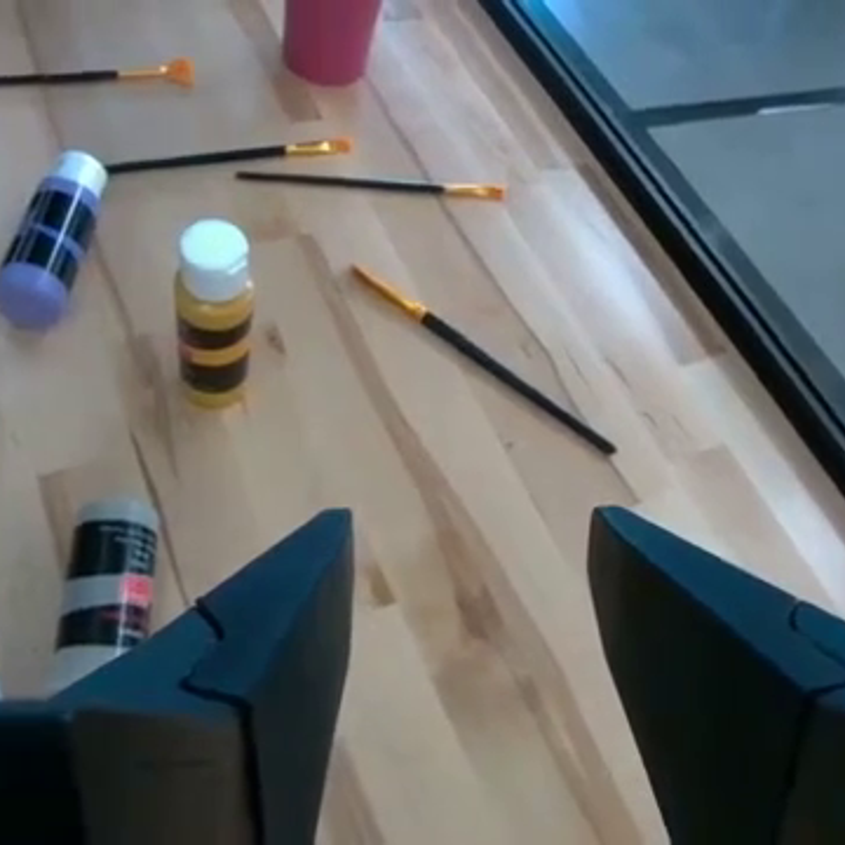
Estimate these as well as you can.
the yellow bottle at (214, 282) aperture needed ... 31 millimeters
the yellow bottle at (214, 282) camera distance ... 308 millimeters
